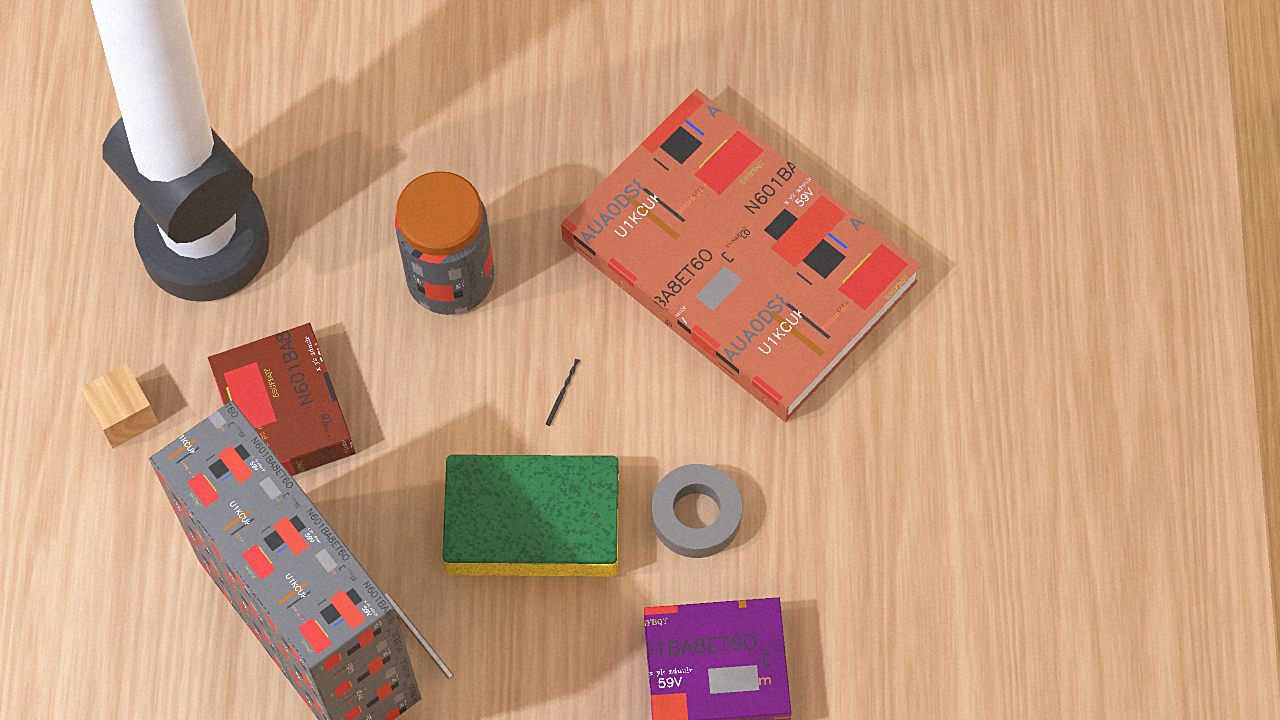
Q: The cube located at x=119, y=405 — depth (cm)? No need to be exact.
A: 186
Q: Depth-wise, the point at x=355, y=47 or the box located at x=287, y=571: which comes first?
A: box located at x=287, y=571
Q: Give me the range from the camera to the point at x=651, y=695. (in cm) No need to be exact.
A: 179
Q: How far into the scene is the point at x=948, y=179, counting from the camera (cm)? No need to be exact.
A: 196
Q: What distance separates the point at x=1239, y=421 from the camera (cm)? No need to be exact.
A: 189
